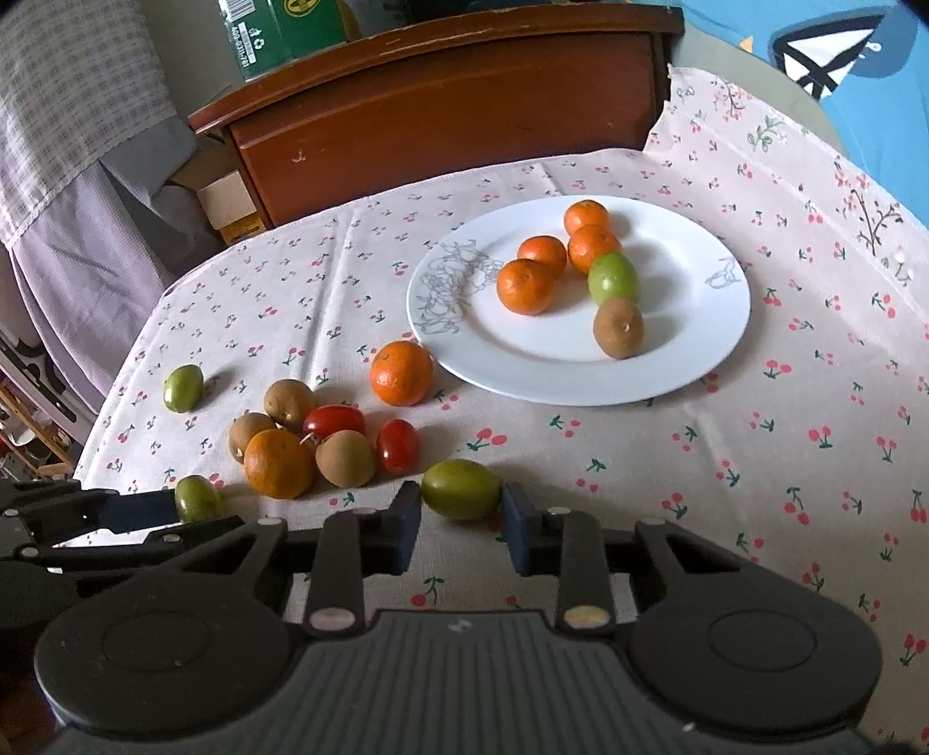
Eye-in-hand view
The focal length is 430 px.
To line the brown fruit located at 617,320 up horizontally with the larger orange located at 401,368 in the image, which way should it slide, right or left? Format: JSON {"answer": "left"}
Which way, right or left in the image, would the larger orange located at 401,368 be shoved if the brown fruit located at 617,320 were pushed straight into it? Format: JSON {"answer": "left"}
